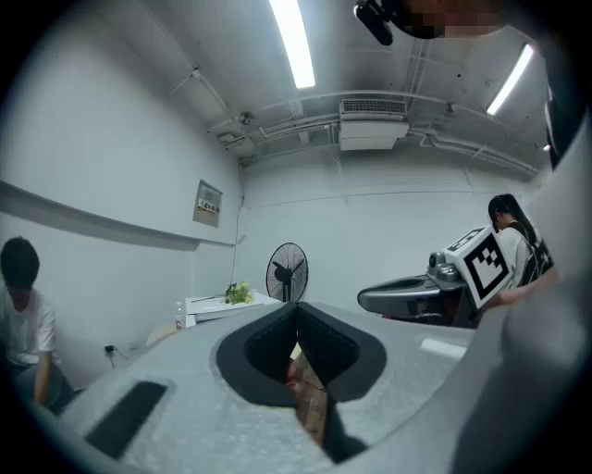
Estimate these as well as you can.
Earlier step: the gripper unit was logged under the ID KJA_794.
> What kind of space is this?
An indoor room with white walls
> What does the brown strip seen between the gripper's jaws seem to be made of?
Wood
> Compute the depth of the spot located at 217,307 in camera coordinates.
0.54 m
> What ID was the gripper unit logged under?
KJA_794
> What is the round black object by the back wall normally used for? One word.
Cooling
